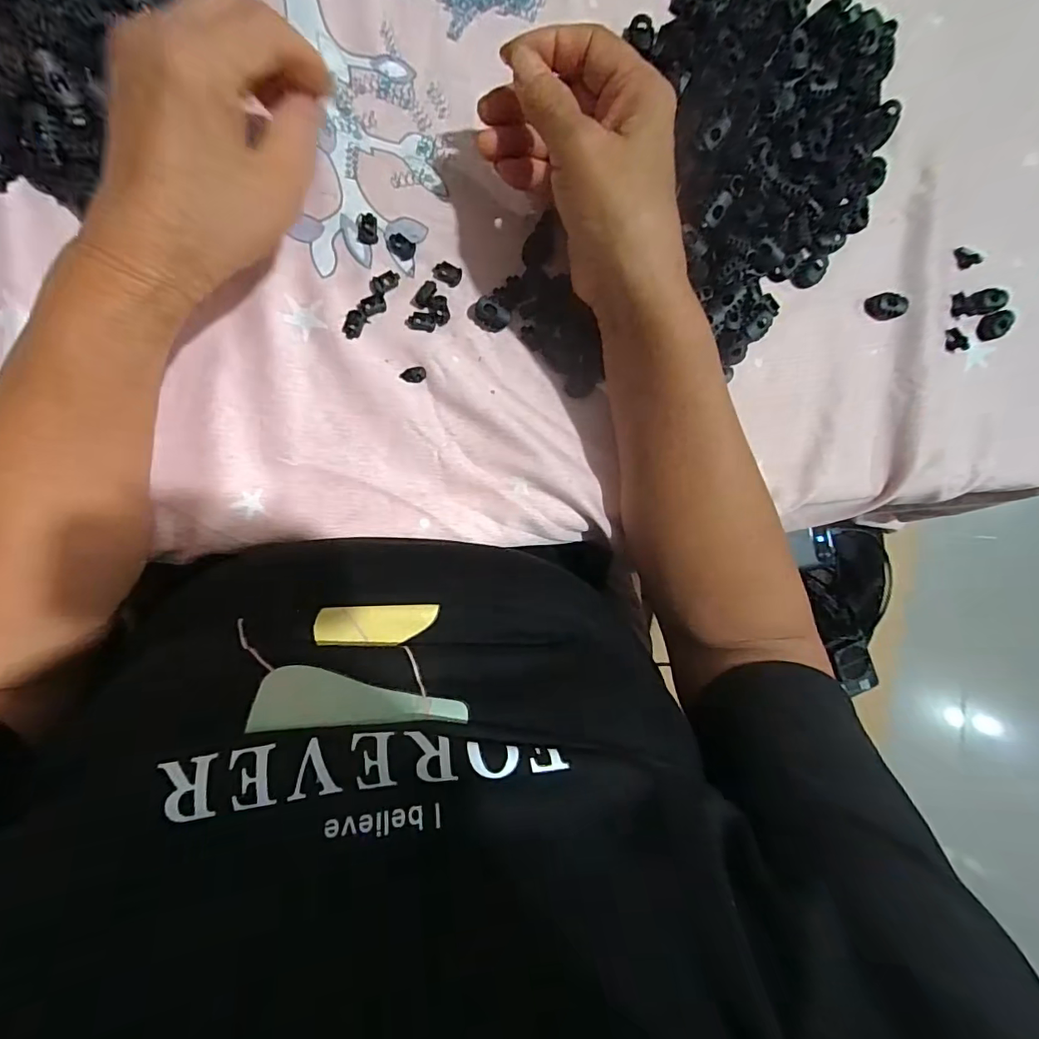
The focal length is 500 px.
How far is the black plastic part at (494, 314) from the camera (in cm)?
30.6
